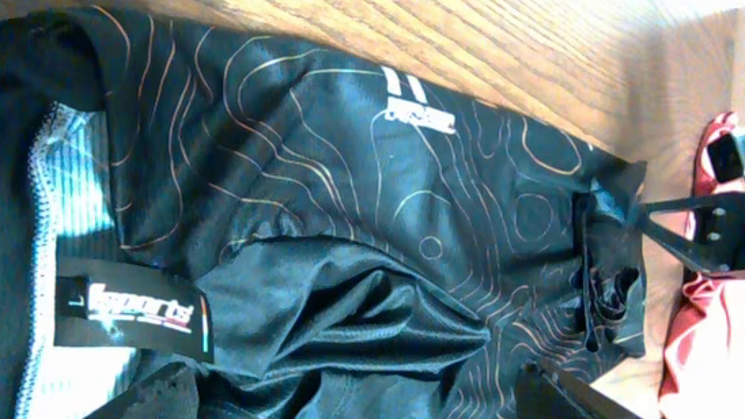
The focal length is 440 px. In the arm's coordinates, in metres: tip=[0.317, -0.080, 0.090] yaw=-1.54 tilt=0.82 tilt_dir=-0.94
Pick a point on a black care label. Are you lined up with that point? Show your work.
Black care label: pixel (125, 306)
Going straight down, the gripper lands at: (217, 322)
Error right in the picture ≈ -0.026 m
Error up in the picture ≈ 0.008 m
Picture right, in the arm's axes = (cos(yaw), sin(yaw)) = (cos(-1.54), sin(-1.54)) = (0.031, -1.000)
Picture up, in the arm's axes = (-sin(yaw), cos(yaw)) = (1.000, 0.031)
Move = error right × picture right + error up × picture up = -0.026 × (0.031, -1.000) + 0.008 × (1.000, 0.031) = (0.007, 0.026) m
New position = tip + move = (0.317, -0.080) + (0.007, 0.026) = (0.324, -0.054) m
Length of the move = √(0.007² + 0.026²) = 0.027 m
Lined up (within 0.02 m)? 0.027 ≥ 0.02, so no
